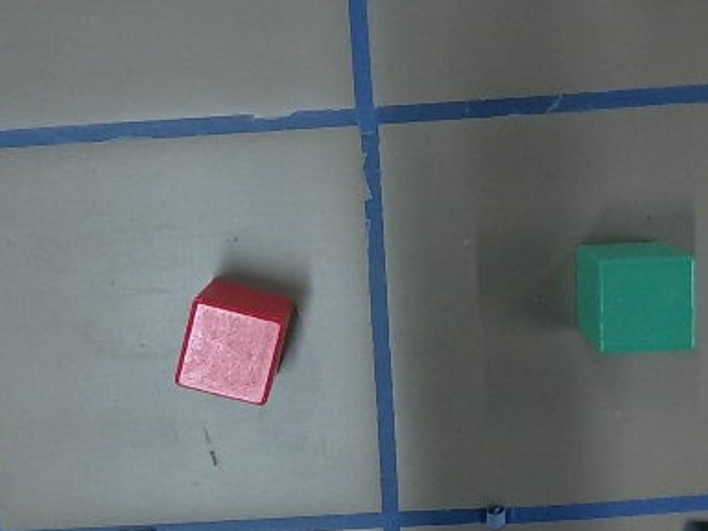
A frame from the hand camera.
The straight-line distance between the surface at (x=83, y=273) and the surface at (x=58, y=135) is 8cm.
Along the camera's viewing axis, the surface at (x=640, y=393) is 50cm out.
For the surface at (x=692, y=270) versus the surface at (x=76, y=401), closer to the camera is the surface at (x=692, y=270).
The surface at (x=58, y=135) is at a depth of 48cm.
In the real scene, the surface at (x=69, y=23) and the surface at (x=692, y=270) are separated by 36cm, point to point.
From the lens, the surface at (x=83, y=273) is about 49cm away.
